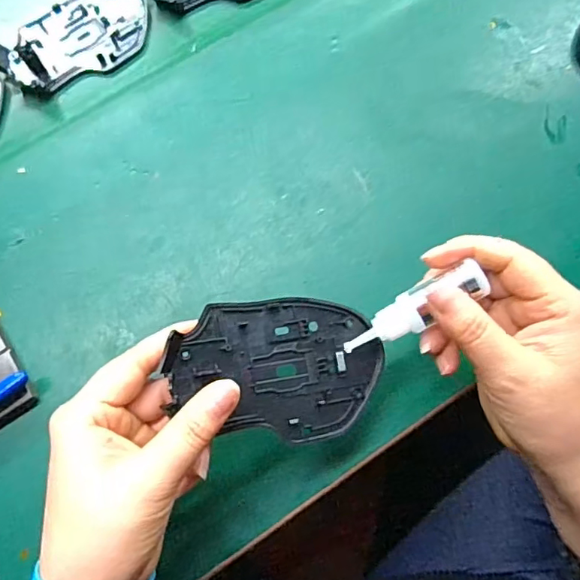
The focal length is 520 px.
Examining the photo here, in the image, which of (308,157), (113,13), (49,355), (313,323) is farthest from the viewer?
(113,13)

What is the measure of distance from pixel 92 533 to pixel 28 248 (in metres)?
0.202

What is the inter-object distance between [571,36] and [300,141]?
0.687 ft

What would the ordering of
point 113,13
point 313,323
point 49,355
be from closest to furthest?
point 313,323 < point 49,355 < point 113,13

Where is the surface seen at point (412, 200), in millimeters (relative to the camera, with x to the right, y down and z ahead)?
(82, -60, 351)

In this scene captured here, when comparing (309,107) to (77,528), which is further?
(309,107)

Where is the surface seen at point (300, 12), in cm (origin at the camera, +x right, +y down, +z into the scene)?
(0.8, -21.0, 39.6)

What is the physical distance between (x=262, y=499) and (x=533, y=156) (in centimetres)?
28.9

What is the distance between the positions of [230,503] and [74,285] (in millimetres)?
168

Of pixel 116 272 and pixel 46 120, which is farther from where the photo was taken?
pixel 46 120

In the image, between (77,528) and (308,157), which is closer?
(77,528)

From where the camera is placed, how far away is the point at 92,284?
34.0cm

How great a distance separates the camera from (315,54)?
0.385 m

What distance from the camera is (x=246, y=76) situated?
379 millimetres

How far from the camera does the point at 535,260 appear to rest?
0.256m

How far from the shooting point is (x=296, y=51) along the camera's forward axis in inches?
15.19

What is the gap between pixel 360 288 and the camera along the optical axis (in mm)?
339

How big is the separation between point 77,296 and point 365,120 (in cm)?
22.7

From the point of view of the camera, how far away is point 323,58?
383 millimetres

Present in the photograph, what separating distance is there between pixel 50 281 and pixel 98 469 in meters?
0.156

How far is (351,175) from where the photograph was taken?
357mm

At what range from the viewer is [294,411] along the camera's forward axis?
27.4 cm

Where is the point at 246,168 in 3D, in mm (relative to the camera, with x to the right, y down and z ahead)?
(-30, -83, 358)
